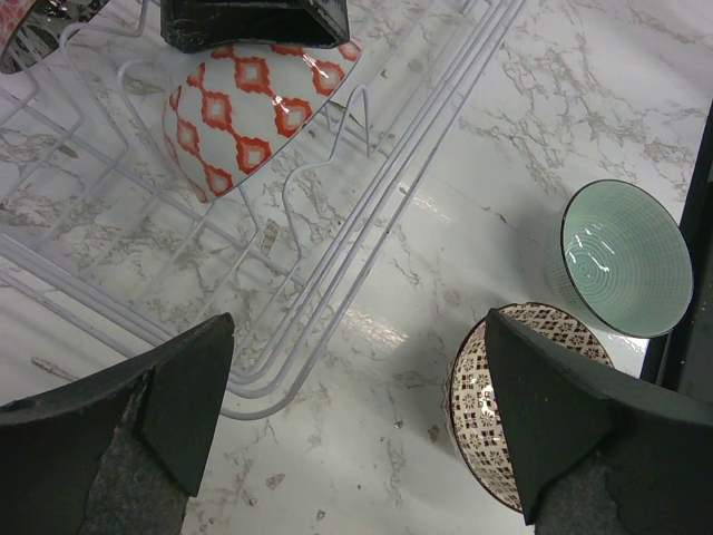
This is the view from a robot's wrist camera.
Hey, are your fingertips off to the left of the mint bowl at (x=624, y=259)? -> Yes
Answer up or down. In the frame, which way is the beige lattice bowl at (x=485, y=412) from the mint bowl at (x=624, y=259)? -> Down
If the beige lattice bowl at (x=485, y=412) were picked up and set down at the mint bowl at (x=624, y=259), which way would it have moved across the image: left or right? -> Right
